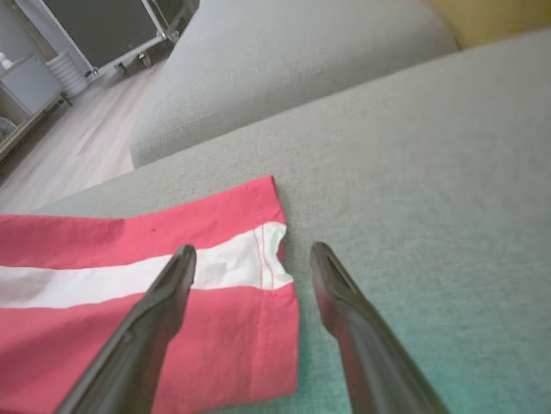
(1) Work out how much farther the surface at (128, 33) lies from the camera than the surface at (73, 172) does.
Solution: 0.69 metres
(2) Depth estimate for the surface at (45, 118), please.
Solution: 2.59 metres
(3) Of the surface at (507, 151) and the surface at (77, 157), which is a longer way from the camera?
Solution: the surface at (77, 157)
